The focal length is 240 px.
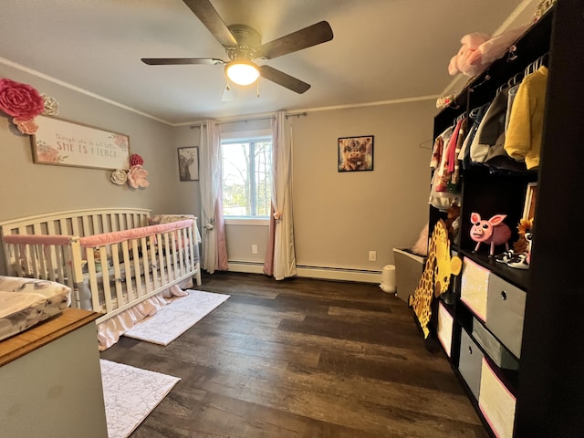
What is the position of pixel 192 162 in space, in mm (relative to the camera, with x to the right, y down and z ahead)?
(-1466, -823, 3549)

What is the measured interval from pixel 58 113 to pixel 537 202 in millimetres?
3434

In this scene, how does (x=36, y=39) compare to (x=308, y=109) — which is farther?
(x=308, y=109)

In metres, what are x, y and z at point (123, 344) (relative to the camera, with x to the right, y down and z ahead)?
(-1.30, 0.97, 1.86)

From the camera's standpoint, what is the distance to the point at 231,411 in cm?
128

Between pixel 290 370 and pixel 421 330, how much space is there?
1.12 meters

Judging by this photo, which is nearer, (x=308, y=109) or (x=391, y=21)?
(x=391, y=21)

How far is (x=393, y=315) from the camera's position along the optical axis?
7.32ft

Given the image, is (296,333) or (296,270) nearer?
(296,333)

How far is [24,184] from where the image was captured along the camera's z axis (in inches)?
80.6

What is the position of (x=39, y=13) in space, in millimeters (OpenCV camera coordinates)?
(-1442, -1176, 1383)

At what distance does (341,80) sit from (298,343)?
231 cm

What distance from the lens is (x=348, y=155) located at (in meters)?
2.94

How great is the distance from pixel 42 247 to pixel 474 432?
2.87 m

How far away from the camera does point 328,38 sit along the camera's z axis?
49.5 inches

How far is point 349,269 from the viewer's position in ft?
10.2

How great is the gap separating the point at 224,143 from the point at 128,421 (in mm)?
3053

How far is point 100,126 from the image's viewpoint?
2.62 m

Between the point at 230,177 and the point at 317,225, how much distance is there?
4.71ft

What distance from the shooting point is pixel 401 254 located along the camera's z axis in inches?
99.6

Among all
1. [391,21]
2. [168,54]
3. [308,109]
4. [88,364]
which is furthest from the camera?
[308,109]

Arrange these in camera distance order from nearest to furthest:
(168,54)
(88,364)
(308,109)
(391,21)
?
(88,364), (391,21), (168,54), (308,109)

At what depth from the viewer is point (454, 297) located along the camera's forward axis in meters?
1.48
